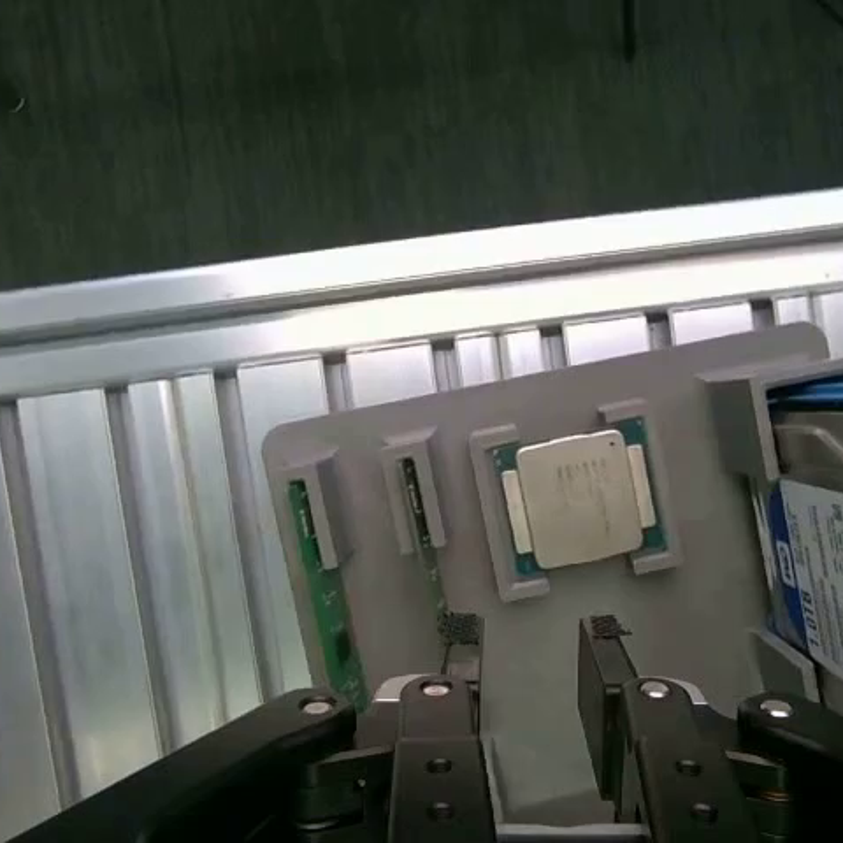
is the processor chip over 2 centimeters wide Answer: yes
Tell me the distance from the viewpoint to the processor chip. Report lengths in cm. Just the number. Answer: 23.6
